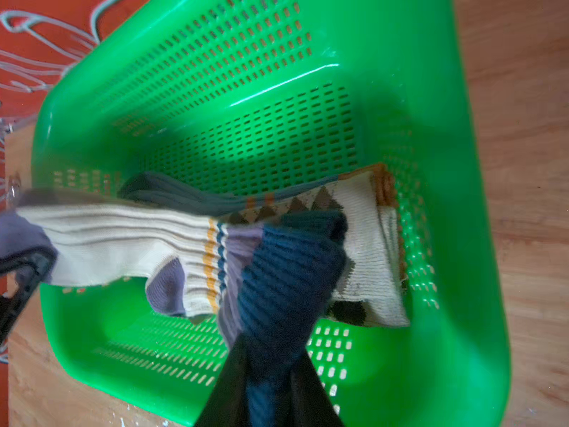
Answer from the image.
**Compared with the blue ribbed sock at (x=173, y=196), is the brown-beige argyle sock at (x=362, y=218) closer to the camera or farther from it?**
Closer

**The brown-beige argyle sock at (x=362, y=218) is the destination. Which way should the blue ribbed sock at (x=173, y=196) be pushed: left or right?**
Right

**Gripper should approach the brown-beige argyle sock at (x=362, y=218). Up or down in the image?**
Up

